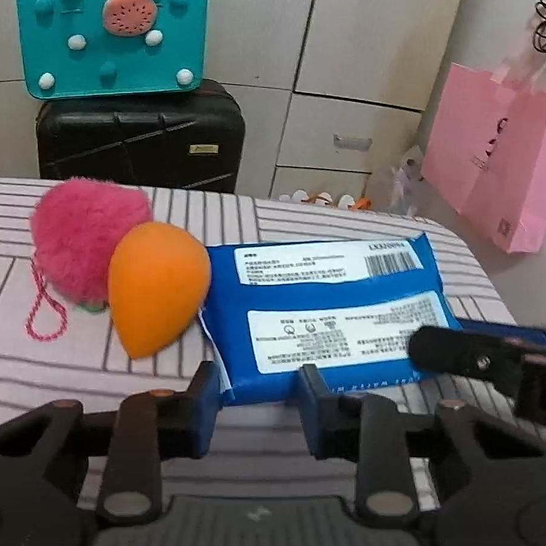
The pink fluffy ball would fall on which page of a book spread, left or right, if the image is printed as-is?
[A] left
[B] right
[A]
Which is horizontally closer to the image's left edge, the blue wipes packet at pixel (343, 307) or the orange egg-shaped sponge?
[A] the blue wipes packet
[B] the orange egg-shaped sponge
[B]
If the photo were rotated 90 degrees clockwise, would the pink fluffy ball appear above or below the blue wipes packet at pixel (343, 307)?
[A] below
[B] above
[B]
